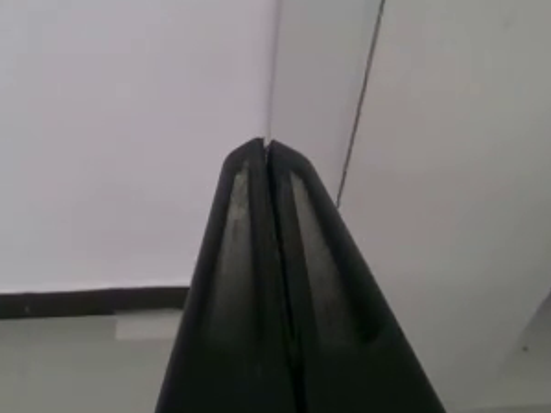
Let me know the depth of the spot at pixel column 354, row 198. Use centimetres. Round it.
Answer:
roughly 53 cm
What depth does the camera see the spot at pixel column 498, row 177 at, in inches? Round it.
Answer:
roughly 22 in
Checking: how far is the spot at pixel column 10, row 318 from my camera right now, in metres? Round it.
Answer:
roughly 1.03 m
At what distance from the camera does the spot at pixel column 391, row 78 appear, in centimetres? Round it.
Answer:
roughly 44 cm
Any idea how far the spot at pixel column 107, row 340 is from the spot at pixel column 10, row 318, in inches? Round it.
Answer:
roughly 7 in
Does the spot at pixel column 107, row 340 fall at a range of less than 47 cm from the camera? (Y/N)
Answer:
N
